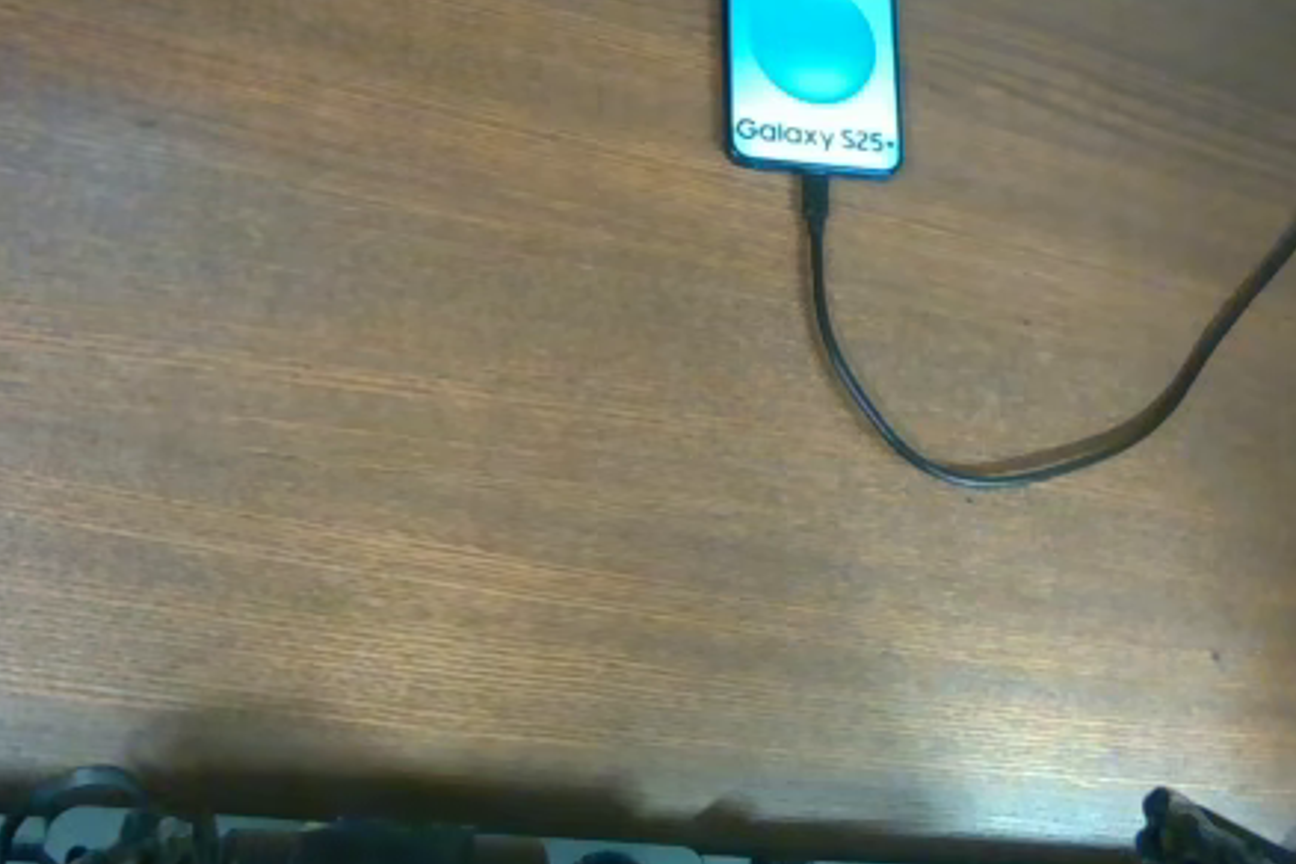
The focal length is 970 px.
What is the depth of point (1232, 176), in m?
0.455
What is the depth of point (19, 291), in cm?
31.9
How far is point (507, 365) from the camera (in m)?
0.358
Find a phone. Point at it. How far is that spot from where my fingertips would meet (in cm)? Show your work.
Where the fingertips would meet: pixel (684, 860), depth ≈ 9.5 cm
Phone: pixel (815, 72), depth ≈ 39.5 cm
Ahead = object depth - fingertip depth = 39.5 - 9.5 = 30.0 cm
Right of the fingertips ≈ 5.1 cm
Down from the fingertips ≈ -21.8 cm
Distance = sqrt(ahead^2 + right^2 + down^2) = sqrt(30.0^2 + 5.1^2 + (-21.8)^2) = 37.4 cm
